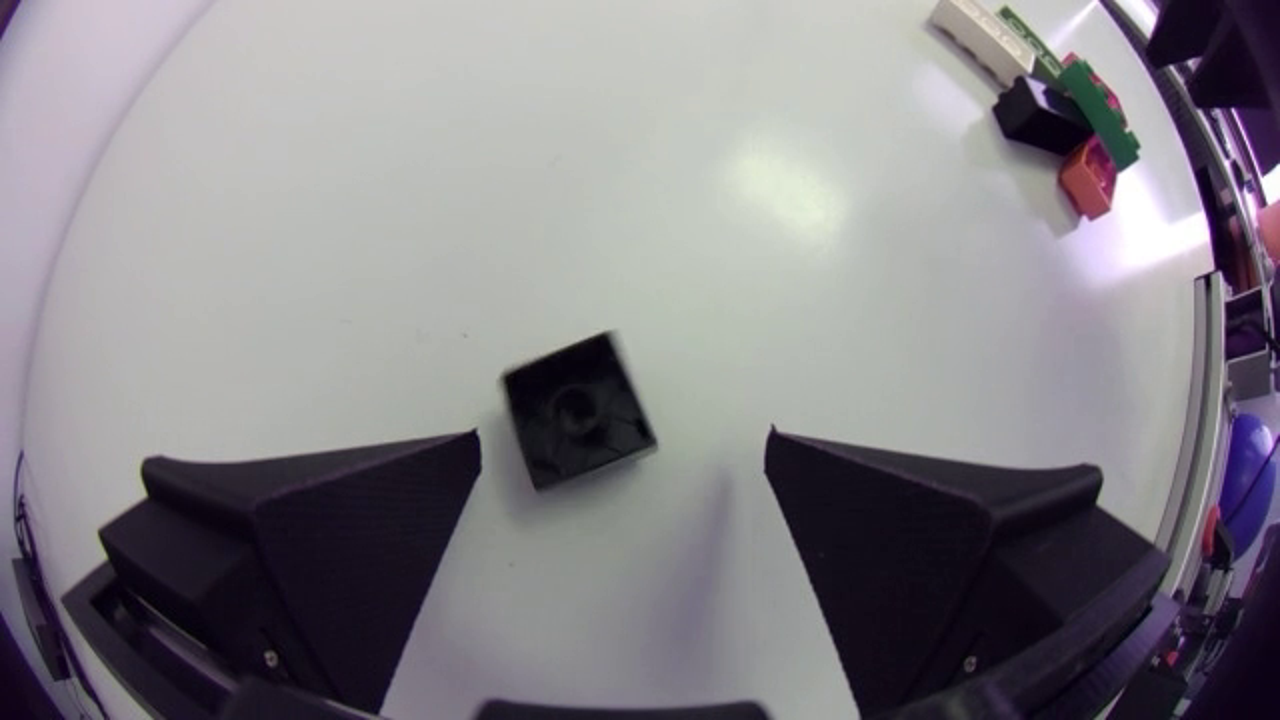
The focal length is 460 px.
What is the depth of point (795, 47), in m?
0.157
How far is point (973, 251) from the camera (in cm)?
13.8
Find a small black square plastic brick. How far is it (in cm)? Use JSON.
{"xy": [581, 419], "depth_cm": 11.1}
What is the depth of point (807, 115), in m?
0.150
